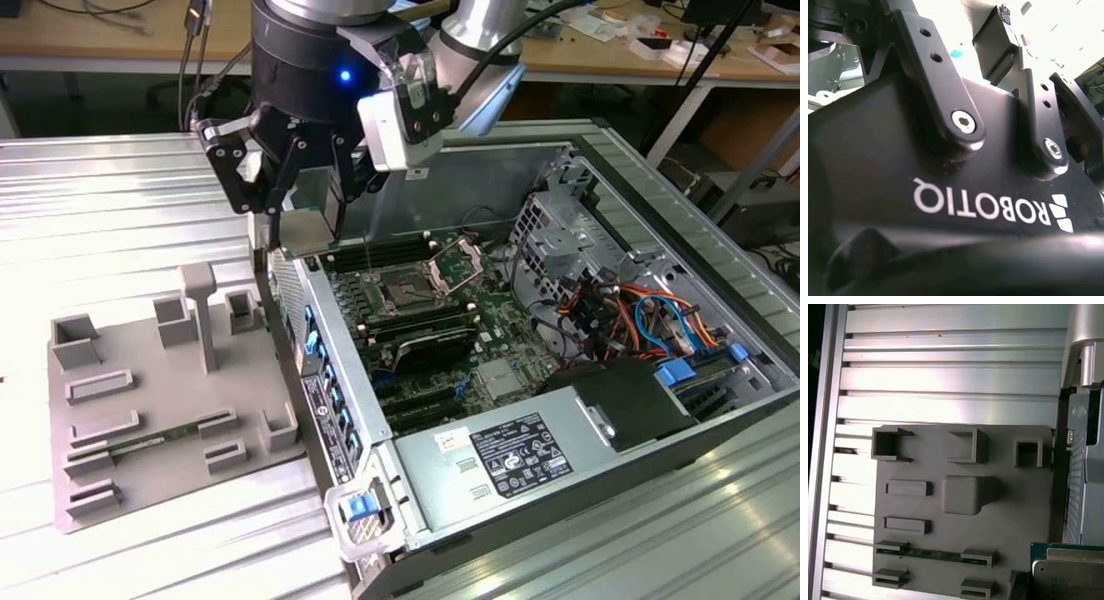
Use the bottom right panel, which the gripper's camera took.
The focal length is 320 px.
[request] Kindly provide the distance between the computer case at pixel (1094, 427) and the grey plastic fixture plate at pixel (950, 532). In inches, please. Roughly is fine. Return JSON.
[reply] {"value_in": 8}
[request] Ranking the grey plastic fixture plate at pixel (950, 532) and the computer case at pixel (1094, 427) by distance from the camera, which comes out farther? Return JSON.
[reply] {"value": "grey plastic fixture plate"}
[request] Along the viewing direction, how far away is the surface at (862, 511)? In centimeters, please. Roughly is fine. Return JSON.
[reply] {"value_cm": 37}
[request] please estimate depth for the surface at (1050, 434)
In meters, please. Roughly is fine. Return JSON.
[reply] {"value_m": 0.31}
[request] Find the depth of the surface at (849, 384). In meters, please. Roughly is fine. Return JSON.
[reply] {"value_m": 0.39}
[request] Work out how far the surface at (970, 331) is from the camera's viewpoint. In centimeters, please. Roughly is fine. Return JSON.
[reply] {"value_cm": 35}
